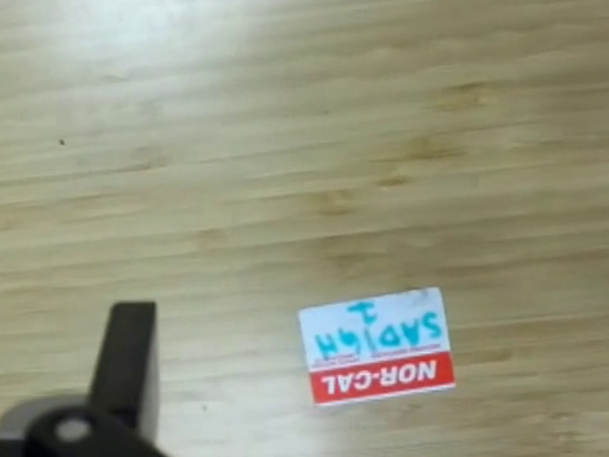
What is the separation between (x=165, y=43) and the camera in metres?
0.318

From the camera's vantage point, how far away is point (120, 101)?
32.3 centimetres

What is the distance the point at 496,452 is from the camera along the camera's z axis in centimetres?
35.2

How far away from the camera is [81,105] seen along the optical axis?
0.323 meters

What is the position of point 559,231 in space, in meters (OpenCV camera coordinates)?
(0.086, 0.001, 0.332)

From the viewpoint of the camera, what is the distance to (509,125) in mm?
323

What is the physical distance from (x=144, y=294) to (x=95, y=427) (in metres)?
0.226

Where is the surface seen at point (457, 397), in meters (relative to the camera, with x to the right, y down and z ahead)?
(0.055, 0.061, 0.347)

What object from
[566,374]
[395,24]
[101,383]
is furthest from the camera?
[566,374]

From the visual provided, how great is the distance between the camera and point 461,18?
315 millimetres

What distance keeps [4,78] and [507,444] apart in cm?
22.1

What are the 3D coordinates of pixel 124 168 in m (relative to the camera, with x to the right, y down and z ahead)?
(-0.063, -0.021, 0.328)

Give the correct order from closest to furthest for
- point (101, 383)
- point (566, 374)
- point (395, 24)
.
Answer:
point (101, 383) → point (395, 24) → point (566, 374)

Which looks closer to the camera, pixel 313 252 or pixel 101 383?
pixel 101 383

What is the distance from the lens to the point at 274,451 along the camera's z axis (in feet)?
1.157

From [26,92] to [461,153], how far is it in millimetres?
150

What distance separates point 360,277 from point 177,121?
84 millimetres

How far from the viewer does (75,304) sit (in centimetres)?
33.9

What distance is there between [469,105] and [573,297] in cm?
7.7

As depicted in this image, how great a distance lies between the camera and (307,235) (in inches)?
13.11

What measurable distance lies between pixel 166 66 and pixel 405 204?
0.309 feet

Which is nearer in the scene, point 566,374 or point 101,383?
point 101,383

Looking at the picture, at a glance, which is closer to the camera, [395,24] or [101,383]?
[101,383]
